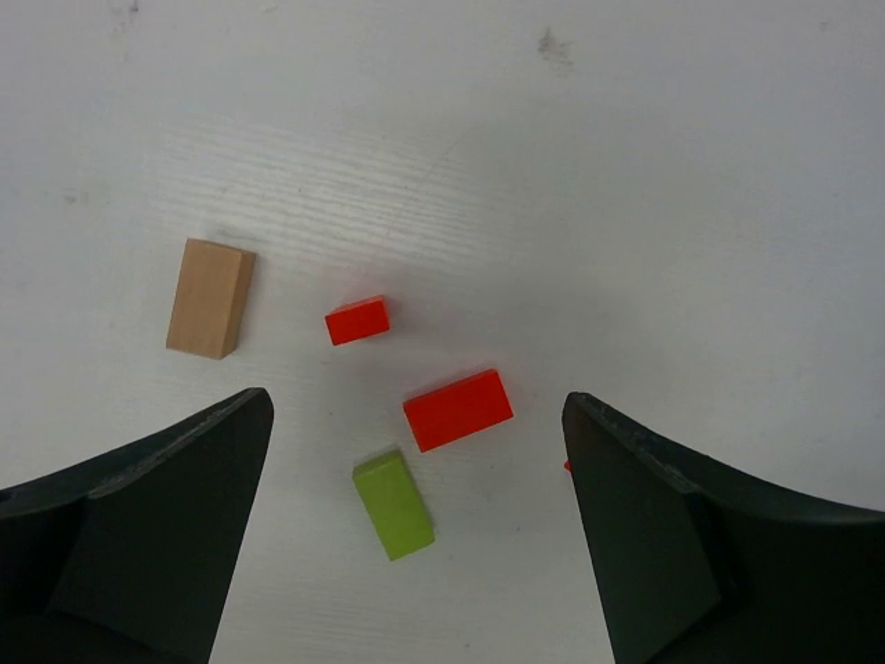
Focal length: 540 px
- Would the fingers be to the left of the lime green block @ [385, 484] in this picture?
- no
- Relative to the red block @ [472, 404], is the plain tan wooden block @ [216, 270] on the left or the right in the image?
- left
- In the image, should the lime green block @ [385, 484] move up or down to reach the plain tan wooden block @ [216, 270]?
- up
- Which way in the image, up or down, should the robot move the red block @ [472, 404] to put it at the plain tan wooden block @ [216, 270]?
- up
